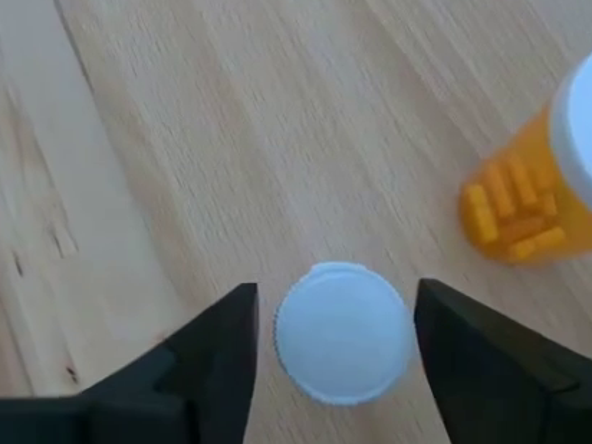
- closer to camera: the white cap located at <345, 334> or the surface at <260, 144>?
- The white cap located at <345, 334>
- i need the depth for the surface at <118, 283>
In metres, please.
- 0.291 m
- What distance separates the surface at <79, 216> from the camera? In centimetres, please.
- 30.0 cm
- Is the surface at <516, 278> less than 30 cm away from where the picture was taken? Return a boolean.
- True
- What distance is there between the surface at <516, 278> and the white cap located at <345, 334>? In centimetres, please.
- 8.8 cm
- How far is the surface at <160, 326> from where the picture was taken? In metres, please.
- 0.286 m
